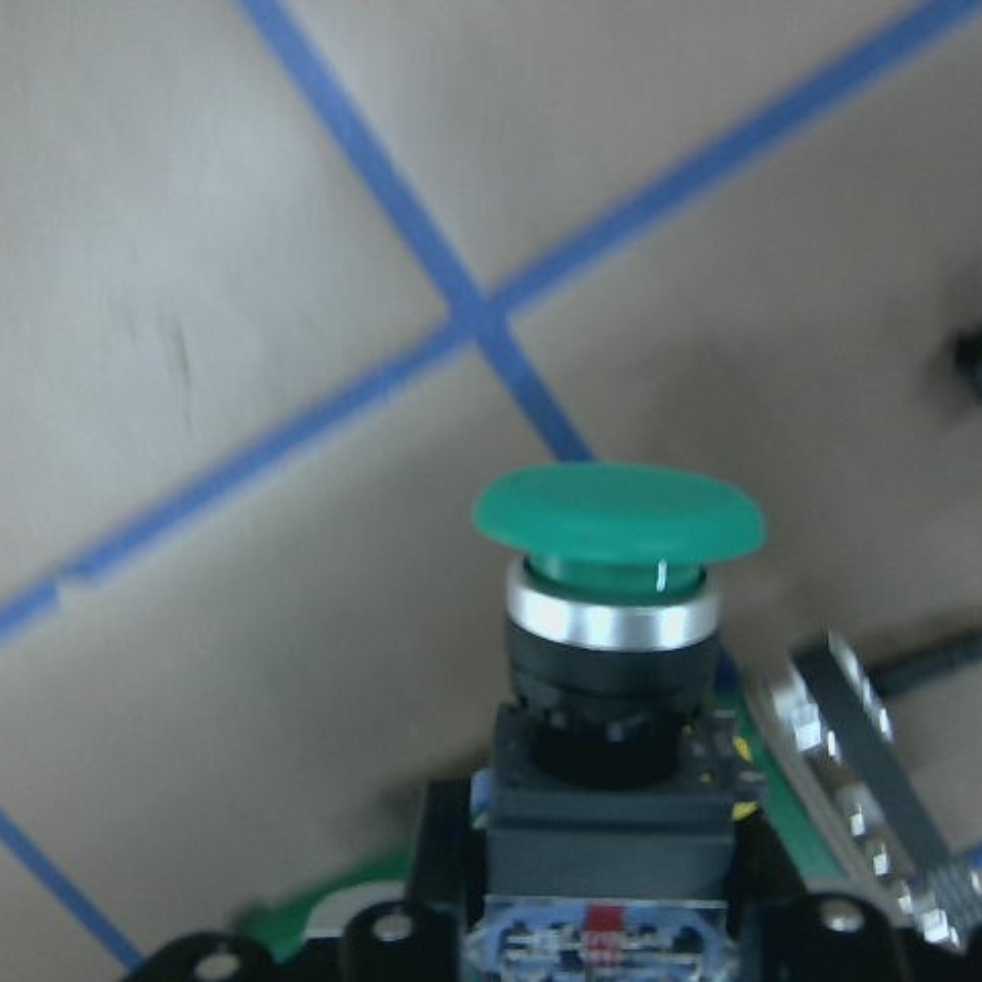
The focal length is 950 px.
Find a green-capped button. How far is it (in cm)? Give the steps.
Pixel: (612, 532)
Endpoints: (483, 532), (764, 532)
Size in pixels = 764 - 483 = 281 px
Actual size ≈ 4.2 cm
Distance from the camera = focal length × actual size / size in pixels = 950 × 4.2 / 281 = 14.2 cm
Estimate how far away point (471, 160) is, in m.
0.248
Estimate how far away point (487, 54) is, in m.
0.239
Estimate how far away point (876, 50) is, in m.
0.232
